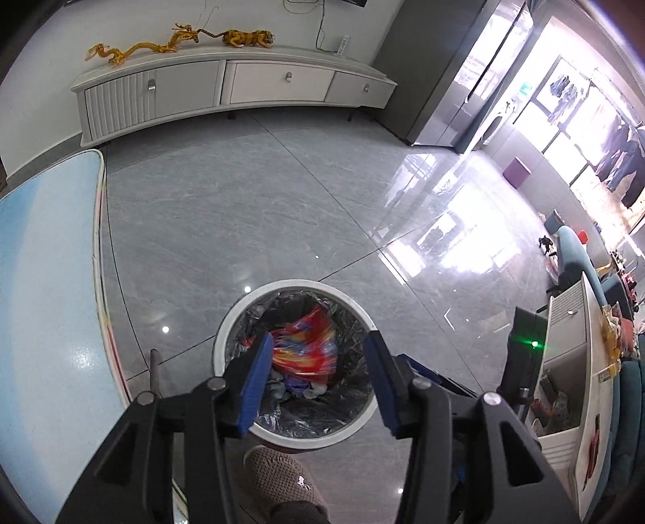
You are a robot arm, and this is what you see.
[request] What is the distance between the camera and the surface at (x=292, y=442)?
[reply] 25.0 cm or so.
[request] From this vantage point, how far off is the surface at (x=346, y=145)?
[reply] I'd estimate 120.6 cm.
[request] distance camera the surface at (x=344, y=471)
[reply] Depth: 44.8 cm.
[request] I need to know if the surface at (x=223, y=410) is closer than 14 cm to the camera. Reply YES or NO.
[reply] YES
[request] Report the depth difference of the surface at (x=422, y=235) with respect to the surface at (x=507, y=377).
[reply] Something like 88.3 cm.
[request] What's the distance to the surface at (x=396, y=299) from the camera position?
[reply] Approximately 76.4 cm.
